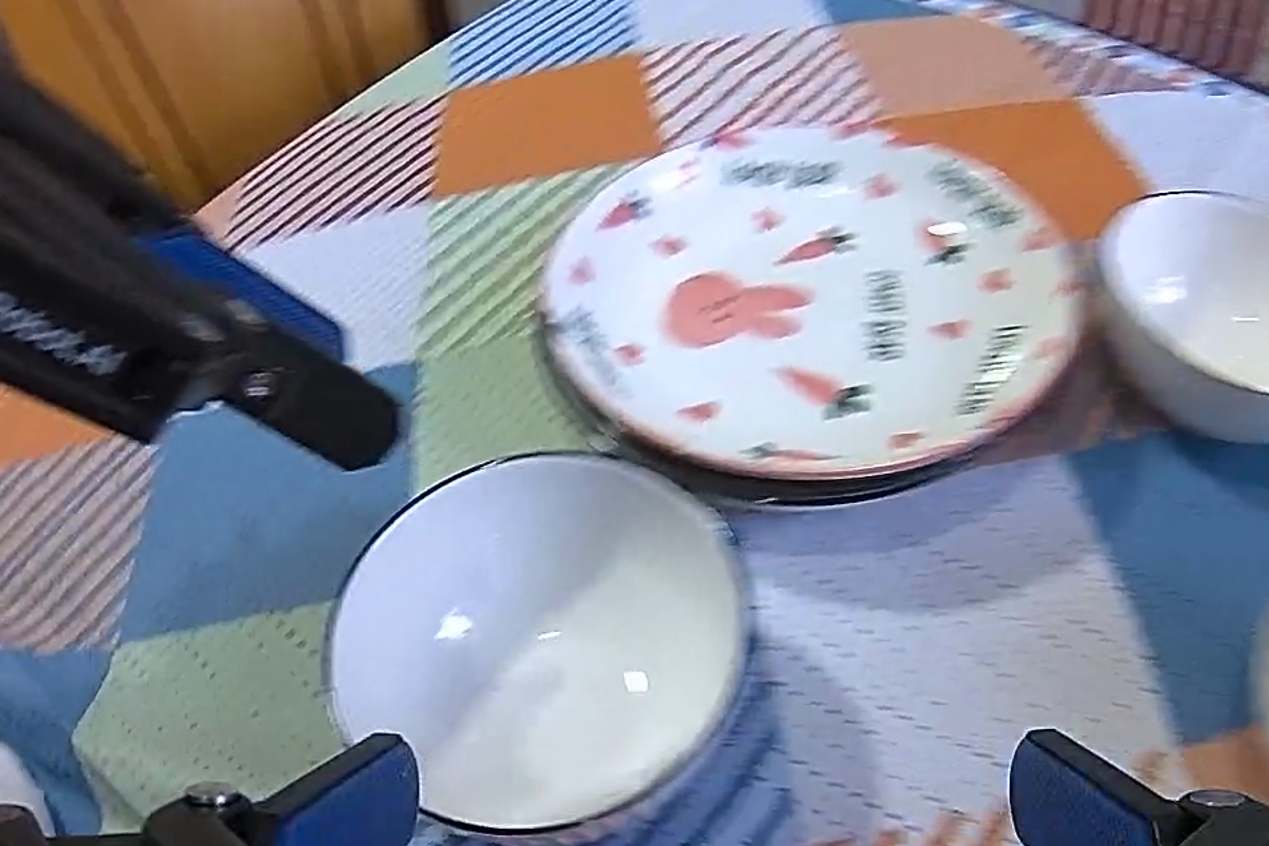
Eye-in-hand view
- Depth estimate for the rabbit-and-carrot plate at 809,303, please.
1: 9.4 inches
2: 15.0 inches
- 2
- What's the minimum gripper opening that fits around the white bowl at 543,621?
1: 10.3 inches
2: 6.9 inches
3: 15.3 inches
4: 4.7 inches
- 4
- please estimate depth for the white bowl at 543,621
1: 12.3 inches
2: 24.5 inches
- 1
